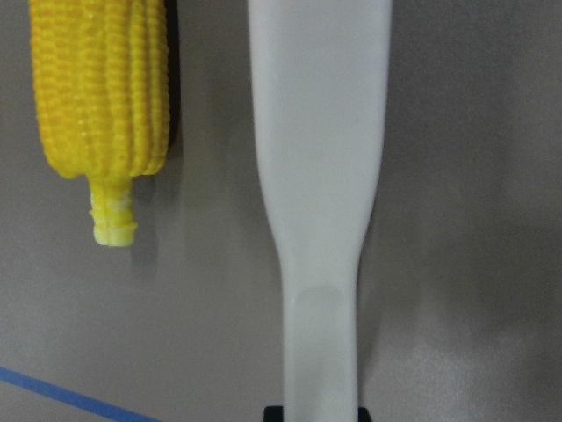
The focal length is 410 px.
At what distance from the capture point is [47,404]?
0.855ft

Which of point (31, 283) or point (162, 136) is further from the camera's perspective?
point (31, 283)

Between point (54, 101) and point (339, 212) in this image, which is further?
point (54, 101)

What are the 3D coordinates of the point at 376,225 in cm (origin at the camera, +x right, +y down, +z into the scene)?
(3.8, 0.6, 16.6)

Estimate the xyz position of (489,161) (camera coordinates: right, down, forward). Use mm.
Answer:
(75, -18, 148)

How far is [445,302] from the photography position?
0.16m

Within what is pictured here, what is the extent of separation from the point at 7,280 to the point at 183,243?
0.14m

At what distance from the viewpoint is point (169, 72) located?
0.19 m

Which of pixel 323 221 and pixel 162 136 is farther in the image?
pixel 162 136

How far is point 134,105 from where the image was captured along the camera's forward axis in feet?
0.54

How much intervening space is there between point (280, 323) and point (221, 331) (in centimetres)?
3.3

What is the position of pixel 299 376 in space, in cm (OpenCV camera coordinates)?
(0.6, 5.5, 13.5)

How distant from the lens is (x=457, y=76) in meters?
0.15

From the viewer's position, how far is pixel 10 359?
0.872 feet

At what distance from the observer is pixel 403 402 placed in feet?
0.57

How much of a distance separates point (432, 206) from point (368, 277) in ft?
0.13

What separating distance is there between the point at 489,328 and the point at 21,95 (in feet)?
0.85

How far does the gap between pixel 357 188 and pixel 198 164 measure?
9.2 centimetres

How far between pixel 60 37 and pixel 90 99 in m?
0.03

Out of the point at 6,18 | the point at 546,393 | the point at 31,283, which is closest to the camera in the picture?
the point at 546,393

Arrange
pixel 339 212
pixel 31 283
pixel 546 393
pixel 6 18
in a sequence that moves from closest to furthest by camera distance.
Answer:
pixel 339 212, pixel 546 393, pixel 6 18, pixel 31 283

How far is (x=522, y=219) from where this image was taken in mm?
147

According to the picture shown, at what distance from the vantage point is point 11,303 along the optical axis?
0.26 meters
